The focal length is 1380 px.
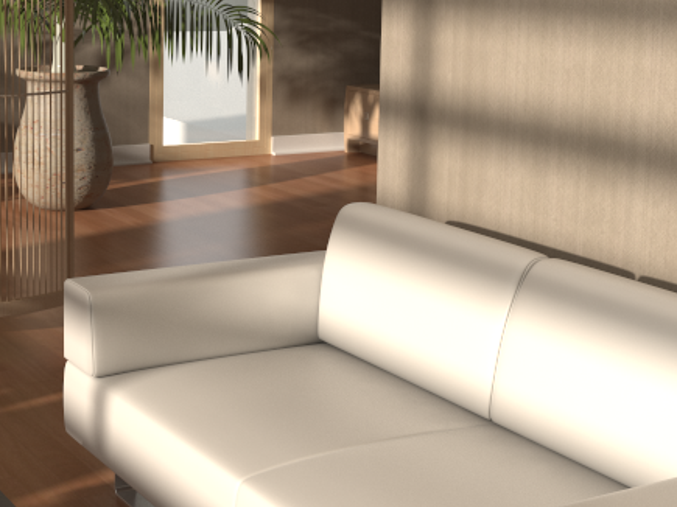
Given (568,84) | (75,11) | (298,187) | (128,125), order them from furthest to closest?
(128,125) → (298,187) → (75,11) → (568,84)

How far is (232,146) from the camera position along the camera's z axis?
902 cm

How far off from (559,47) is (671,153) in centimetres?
44

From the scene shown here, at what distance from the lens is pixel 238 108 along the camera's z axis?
900 centimetres

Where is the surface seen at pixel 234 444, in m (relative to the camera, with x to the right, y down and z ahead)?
(-0.21, 0.38, 2.79)

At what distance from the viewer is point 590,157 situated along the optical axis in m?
3.34

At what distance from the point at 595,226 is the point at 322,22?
6.08 m

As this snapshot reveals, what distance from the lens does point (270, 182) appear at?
319 inches

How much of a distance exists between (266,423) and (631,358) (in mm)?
756

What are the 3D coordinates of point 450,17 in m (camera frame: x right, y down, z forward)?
(0.31, -0.64, 3.74)

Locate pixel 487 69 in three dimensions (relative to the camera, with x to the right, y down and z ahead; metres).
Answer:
(0.39, -0.49, 3.63)

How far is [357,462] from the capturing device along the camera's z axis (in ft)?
8.82

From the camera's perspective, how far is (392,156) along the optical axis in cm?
404

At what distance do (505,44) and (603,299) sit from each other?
1048 mm

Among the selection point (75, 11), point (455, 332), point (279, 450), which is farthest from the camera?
point (75, 11)

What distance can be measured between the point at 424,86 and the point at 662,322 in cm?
145

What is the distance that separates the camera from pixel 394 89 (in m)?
4.00

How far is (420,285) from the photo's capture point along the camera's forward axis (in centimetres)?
317

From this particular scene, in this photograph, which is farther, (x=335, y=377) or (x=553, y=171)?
(x=553, y=171)

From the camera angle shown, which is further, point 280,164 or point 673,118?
point 280,164

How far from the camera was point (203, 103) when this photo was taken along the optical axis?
29.1 feet

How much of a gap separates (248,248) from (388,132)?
7.87 feet
